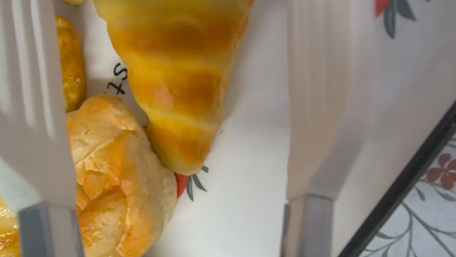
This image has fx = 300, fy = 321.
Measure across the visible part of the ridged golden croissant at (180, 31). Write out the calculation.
Physical size ≈ 7.1 cm
Opposite edges: (96, 9), (237, 46)
Size in pixels = √((237 - 96)² + (46 - 9)²) = 146 px
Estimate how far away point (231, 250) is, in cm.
17.7
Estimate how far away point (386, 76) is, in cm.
14.3
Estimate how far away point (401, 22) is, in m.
0.139
